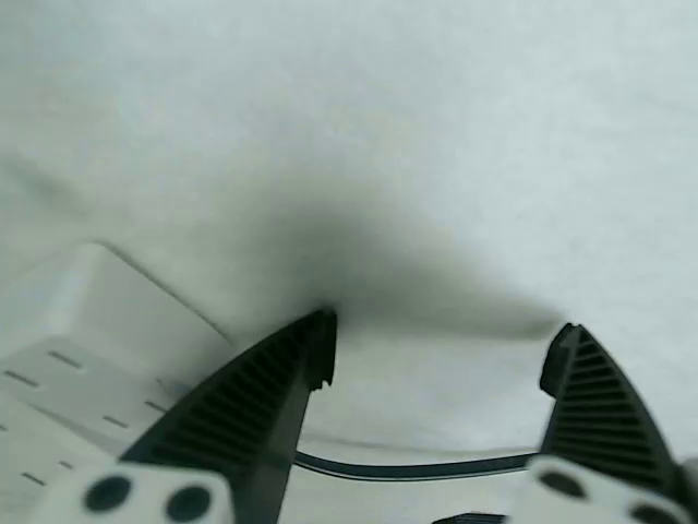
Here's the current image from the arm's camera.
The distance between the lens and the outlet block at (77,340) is 3.9 inches.
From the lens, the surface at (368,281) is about 4.9 inches away.
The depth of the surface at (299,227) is 4.3 inches.
